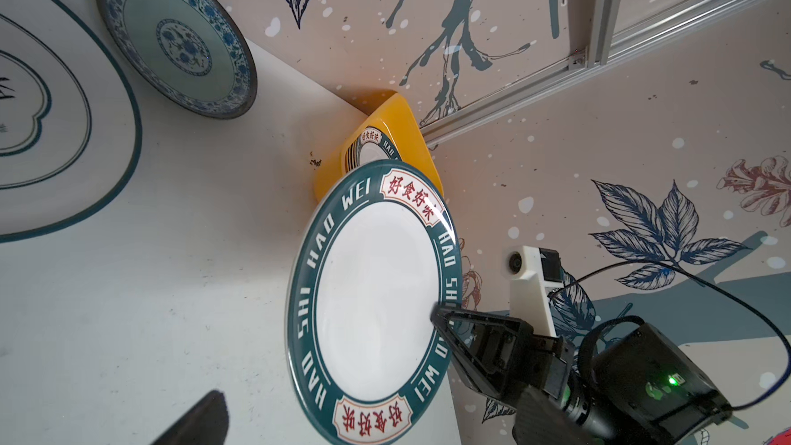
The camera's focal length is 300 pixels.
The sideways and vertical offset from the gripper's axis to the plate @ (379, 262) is 0.9 cm right and 3.0 cm down.
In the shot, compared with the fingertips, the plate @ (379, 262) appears higher.
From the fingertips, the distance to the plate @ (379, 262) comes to 13.0 cm.
